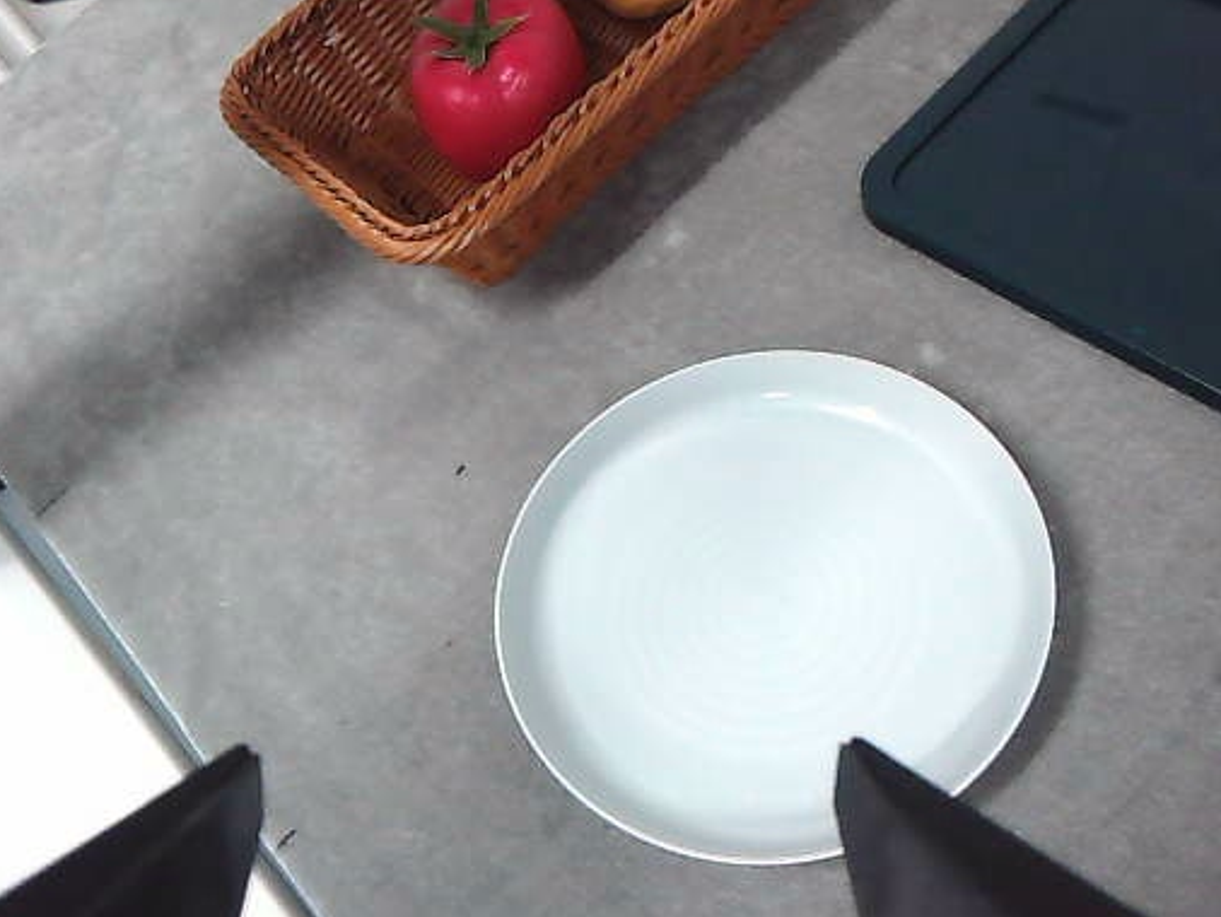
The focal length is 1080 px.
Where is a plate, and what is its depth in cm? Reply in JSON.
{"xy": [775, 604], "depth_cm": 37.8}
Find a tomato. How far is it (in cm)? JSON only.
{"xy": [493, 66], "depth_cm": 46.7}
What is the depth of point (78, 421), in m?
0.547
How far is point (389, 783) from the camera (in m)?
0.400
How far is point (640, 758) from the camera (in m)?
0.369
